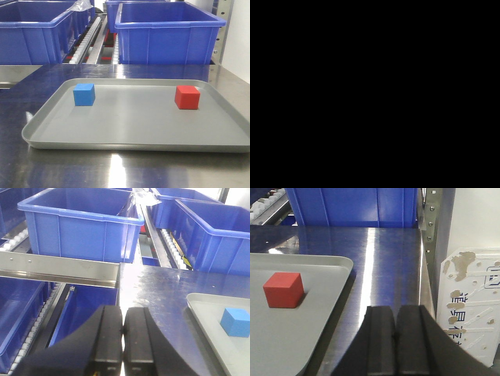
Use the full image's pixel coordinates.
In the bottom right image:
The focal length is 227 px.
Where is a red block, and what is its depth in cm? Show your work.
Location: (283, 289)
Edge pixels: (283, 272), (283, 307)
Apparent span = 307 - 272 = 35 px
Real span ≈ 5.0 cm
Distance from the camera = focal length * real span / apparent span = 227 * 5.0 / 35 = 32.4 cm
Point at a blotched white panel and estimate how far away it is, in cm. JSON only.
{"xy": [482, 299], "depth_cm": 92.5}
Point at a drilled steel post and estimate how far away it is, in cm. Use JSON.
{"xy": [432, 212], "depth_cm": 69.3}
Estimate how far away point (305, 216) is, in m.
0.613
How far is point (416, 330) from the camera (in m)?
0.098
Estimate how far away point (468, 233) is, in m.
0.800
